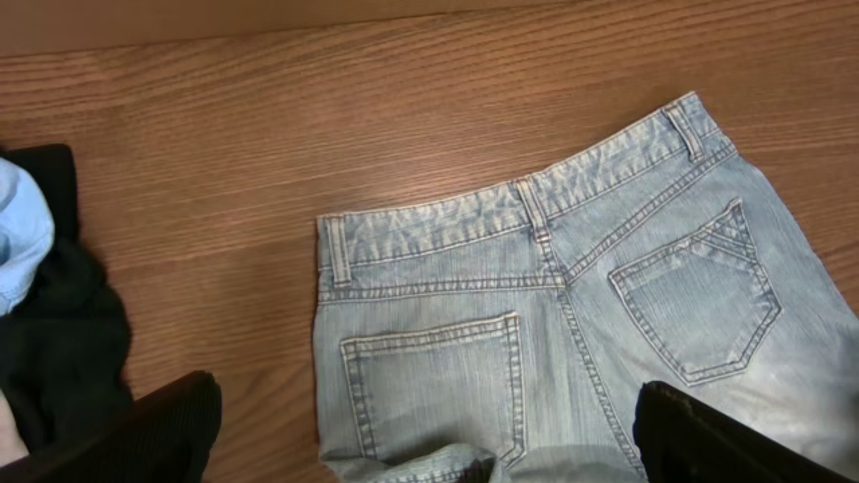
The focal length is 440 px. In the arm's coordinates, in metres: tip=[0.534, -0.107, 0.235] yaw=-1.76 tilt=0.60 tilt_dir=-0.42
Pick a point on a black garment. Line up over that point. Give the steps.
Black garment: at (63, 329)
Where the gripper would land: (379, 325)
Offset right in the picture ≈ -0.204 m
Offset up in the picture ≈ -0.001 m
Picture right, in the arm's axes = (cos(yaw), sin(yaw)) = (cos(-1.76), sin(-1.76)) = (-0.188, -0.982)
Picture up, in the arm's axes = (-sin(yaw), cos(yaw)) = (0.982, -0.188)
Move = offset right × picture right + offset up × picture up = -0.204 × (-0.188, -0.982) + (-0.001) × (0.982, -0.188) = (0.037, 0.201) m
Goal = tip + move = (0.534, -0.107) + (0.037, 0.201) = (0.571, 0.094) m
Length of the move = √(0.037² + 0.201²) = 0.204 m
Already lined up (within 0.02 m)? 0.204 ≥ 0.02, so no
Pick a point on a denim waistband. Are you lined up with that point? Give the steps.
Denim waistband: at (371, 236)
Where the gripper would land: (379, 325)
Offset right in the picture ≈ -0.008 m
Offset up in the picture ≈ 0.068 m
Picture right, in the arm's axes = (cos(yaw), sin(yaw)) = (cos(-1.76), sin(-1.76)) = (-0.188, -0.982)
Picture up, in the arm's axes = (-sin(yaw), cos(yaw)) = (0.982, -0.188)
Move = offset right × picture right + offset up × picture up = -0.008 × (-0.188, -0.982) + 0.068 × (0.982, -0.188) = (0.068, -0.005) m
Goal = tip + move = (0.534, -0.107) + (0.068, -0.005) = (0.602, -0.112) m
Length of the move = √(0.068² + (-0.005)²) = 0.068 m
Lined up (within 0.02 m)? 0.068 ≥ 0.02, so no
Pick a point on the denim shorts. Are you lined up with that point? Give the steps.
Denim shorts: at (619, 273)
Where the gripper would land: (379, 325)
Offset right in the picture ≈ 0.197 m
Offset up in the picture ≈ 0.044 m
Picture right, in the arm's axes = (cos(yaw), sin(yaw)) = (cos(-1.76), sin(-1.76)) = (-0.188, -0.982)
Picture up, in the arm's axes = (-sin(yaw), cos(yaw)) = (0.982, -0.188)
Move = offset right × picture right + offset up × picture up = 0.197 × (-0.188, -0.982) + 0.044 × (0.982, -0.188) = (0.006, -0.202) m
Goal = tip + move = (0.534, -0.107) + (0.006, -0.202) = (0.540, -0.309) m
Length of the move = √(0.006² + (-0.202)²) = 0.202 m
Lined up (within 0.02 m)? 0.202 ≥ 0.02, so no
